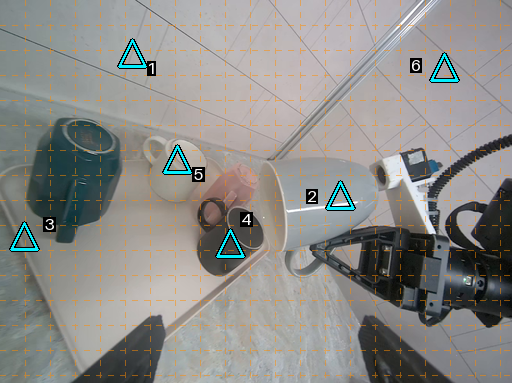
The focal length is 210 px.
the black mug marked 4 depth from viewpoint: 0.330m.
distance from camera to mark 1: 0.398m.
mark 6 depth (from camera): 0.545m.
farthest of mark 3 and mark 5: Mark 5.
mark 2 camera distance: 0.191m.
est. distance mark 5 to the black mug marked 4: 0.158m.
